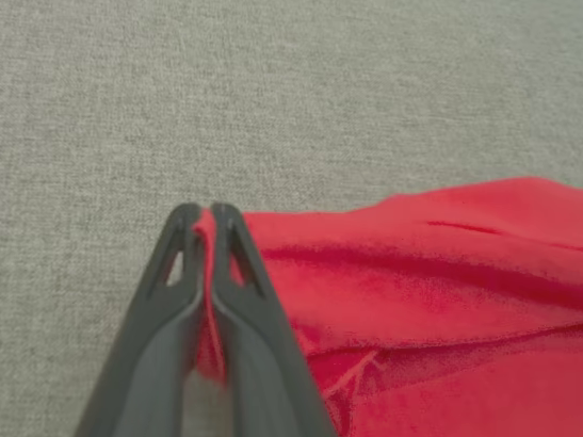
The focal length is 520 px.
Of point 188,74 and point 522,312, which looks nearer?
point 522,312

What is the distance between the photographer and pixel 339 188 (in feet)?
0.584

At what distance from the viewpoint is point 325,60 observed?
216 millimetres

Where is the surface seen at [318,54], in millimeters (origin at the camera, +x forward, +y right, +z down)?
(217, 11, -68)

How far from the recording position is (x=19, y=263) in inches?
5.10

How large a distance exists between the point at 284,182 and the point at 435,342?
0.064 m

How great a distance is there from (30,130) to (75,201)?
3.1 cm

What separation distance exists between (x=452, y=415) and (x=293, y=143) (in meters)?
0.094

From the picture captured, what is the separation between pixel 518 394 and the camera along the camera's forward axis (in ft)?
0.508

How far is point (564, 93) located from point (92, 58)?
0.205 meters

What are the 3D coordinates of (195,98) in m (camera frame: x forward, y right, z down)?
(0.181, -0.034, -0.043)

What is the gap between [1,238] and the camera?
13.2 cm

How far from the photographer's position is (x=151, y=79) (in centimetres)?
18.0

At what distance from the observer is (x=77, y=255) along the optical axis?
13.6 centimetres

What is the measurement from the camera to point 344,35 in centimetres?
23.1

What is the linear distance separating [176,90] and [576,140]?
16.3 cm

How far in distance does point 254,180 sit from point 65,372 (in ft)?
0.268

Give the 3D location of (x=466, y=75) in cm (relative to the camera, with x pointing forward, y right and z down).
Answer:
(23.9, 7.4, -6.2)

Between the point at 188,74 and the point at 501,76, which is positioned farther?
the point at 501,76

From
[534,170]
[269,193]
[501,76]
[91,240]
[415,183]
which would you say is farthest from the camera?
[501,76]

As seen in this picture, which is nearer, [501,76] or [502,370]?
[502,370]

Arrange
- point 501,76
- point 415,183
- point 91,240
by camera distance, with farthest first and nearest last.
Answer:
point 501,76, point 415,183, point 91,240

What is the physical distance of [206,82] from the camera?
188mm
